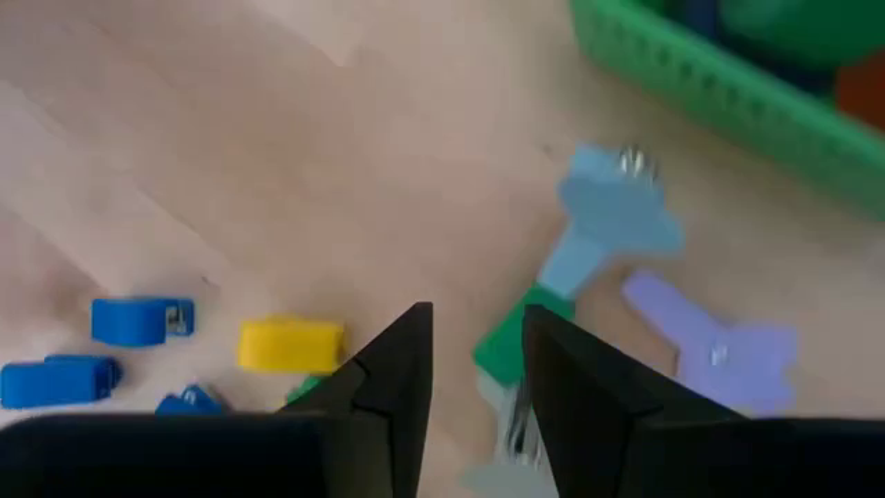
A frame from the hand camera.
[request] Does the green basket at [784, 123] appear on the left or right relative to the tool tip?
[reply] right
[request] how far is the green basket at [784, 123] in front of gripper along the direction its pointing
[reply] around 0.9in
